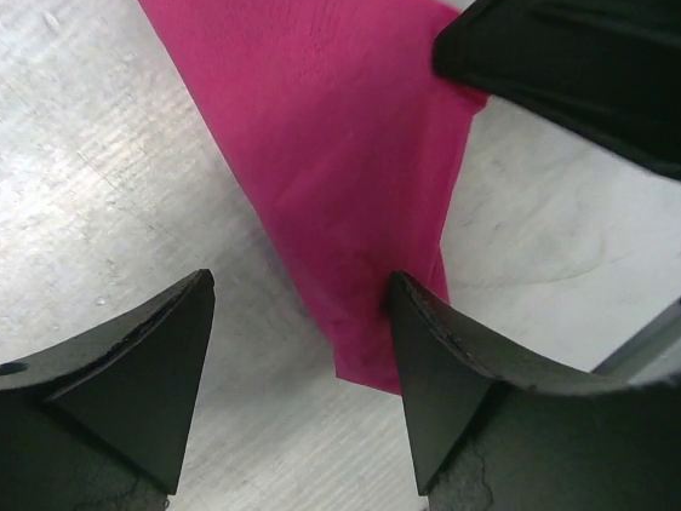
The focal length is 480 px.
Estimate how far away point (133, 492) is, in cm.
8.7
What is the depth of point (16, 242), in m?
0.149
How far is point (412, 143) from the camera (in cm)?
15.0
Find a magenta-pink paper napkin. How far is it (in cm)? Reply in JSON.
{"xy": [298, 45], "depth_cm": 14.1}
